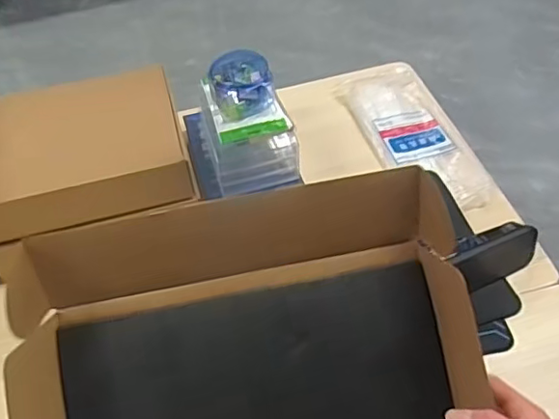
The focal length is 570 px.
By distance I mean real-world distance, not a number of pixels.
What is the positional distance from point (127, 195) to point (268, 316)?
683 mm

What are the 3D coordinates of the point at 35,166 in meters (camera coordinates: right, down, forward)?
(-0.443, -0.078, 1.009)

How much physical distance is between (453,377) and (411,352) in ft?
0.13

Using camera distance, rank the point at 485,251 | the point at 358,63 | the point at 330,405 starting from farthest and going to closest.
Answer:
the point at 358,63 → the point at 485,251 → the point at 330,405

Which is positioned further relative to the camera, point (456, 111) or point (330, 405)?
point (456, 111)

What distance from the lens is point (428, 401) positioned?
52.2 centimetres

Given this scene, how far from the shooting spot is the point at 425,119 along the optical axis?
1.12 metres

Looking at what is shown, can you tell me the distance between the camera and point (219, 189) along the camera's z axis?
100.8 cm

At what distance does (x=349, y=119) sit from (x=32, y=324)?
31.87 inches

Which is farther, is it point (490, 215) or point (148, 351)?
point (490, 215)

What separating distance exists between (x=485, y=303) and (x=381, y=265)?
1.273 feet

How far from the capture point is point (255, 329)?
546mm

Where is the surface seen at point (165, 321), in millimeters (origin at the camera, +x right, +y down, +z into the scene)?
(-109, 106, 535)

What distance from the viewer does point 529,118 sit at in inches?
85.05

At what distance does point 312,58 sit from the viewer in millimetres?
2665

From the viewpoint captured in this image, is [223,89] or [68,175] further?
[68,175]

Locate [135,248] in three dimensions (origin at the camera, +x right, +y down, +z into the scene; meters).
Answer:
(-0.145, 0.039, 0.566)

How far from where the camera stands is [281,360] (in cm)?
54.4

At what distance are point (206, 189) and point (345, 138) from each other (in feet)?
1.00

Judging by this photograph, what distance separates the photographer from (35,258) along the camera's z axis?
50.6 cm

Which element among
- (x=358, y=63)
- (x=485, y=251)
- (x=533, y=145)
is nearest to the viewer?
(x=485, y=251)

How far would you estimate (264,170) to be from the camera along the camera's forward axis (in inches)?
40.40

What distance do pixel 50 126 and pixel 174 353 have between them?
656 millimetres
